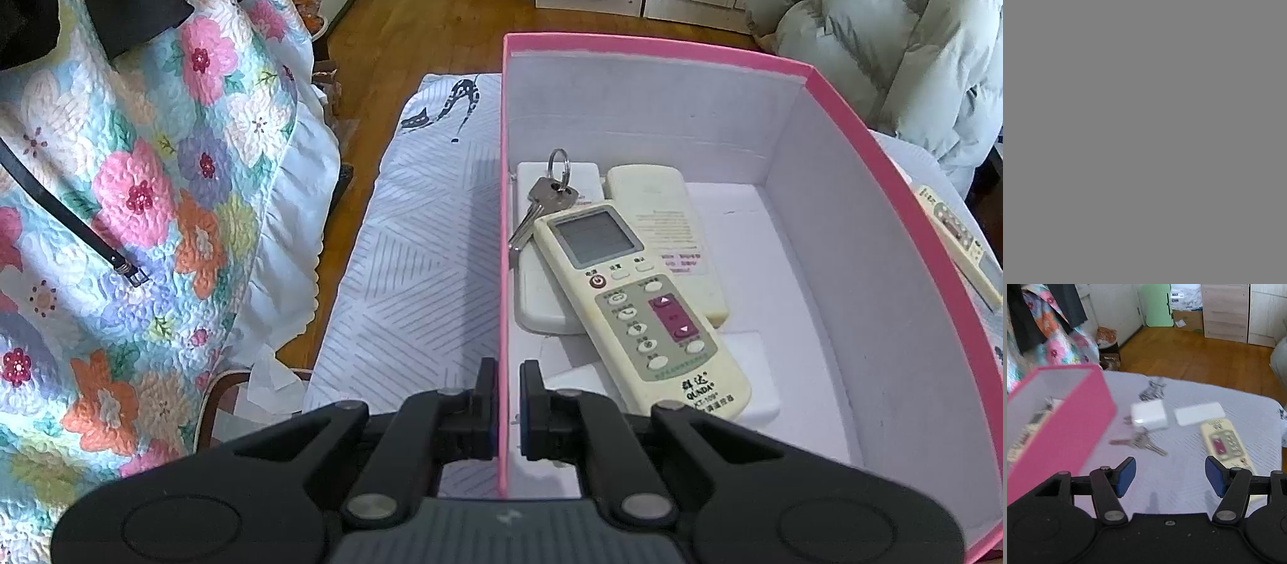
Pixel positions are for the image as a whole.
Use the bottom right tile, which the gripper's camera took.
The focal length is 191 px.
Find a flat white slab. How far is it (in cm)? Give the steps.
Pixel: (1199, 414)
Edges: (1175, 418), (1222, 409)
Span in pixels = sqrt((1222 - 1175)^2 + (418 - 409)^2) = 48 px
Real span ≈ 8.6 cm
Distance = focal length * real span / span in pixels = 191 * 8.6 / 48 = 34.2 cm
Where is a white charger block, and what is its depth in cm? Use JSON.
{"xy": [1149, 415], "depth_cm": 30.5}
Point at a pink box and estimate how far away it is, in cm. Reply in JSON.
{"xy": [1070, 425], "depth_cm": 24.4}
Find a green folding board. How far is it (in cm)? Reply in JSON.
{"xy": [1158, 305], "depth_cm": 204.3}
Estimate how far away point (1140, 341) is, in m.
2.032
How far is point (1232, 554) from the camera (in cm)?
4.1
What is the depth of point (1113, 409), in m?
0.349
